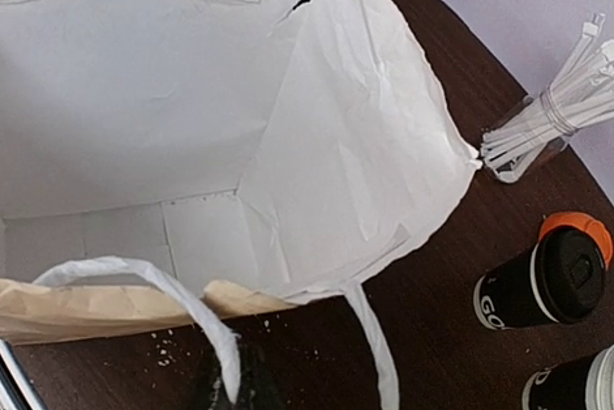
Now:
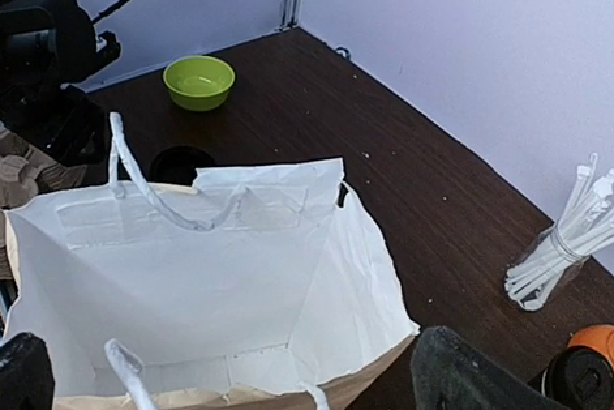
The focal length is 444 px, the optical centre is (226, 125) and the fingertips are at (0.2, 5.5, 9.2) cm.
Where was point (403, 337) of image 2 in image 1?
[446, 173]
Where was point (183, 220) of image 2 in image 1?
out of view
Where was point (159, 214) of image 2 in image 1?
out of view
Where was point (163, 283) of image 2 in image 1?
[79, 79]
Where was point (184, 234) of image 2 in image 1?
out of view
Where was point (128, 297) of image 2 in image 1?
[34, 99]
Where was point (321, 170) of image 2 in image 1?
out of view
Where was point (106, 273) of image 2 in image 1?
[3, 53]
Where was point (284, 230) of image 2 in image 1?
[241, 6]
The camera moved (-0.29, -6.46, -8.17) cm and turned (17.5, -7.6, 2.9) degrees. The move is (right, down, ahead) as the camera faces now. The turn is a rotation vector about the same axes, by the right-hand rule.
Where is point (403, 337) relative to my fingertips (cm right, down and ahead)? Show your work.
Match in image 1: (446, 173)
Lens distortion: too large to triangulate
Depth by eye ≈ 19.0 cm
Right of the camera ≈ 8.7 cm
Down from the camera ≈ 10.5 cm
From the fingertips = (right, down, depth) - fingertips = (8.7, 10.5, 19.0) - (0.2, 5.5, 9.2) = (8.5, 5.0, 9.8) cm
If I closed now, would that point be between the fingertips? no
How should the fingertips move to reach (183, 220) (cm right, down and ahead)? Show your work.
Match in image 1: out of view, so can't triangulate
Depth by eye ≈ 26.7 cm
Right of the camera = (x - centre x) · depth / focal length = (183 - 226) · 26.7 / 444 = -2.6 cm
Down from the camera = (y - centre y) · depth / focal length = (220 - 125) · 26.7 / 444 = 5.7 cm
From the fingertips = (right, down, depth) - fingertips = (-2.6, 5.7, 26.7) - (0.2, 5.5, 9.2) = (-2.8, 0.2, 17.5) cm
If I closed now, would that point be between the fingertips? no
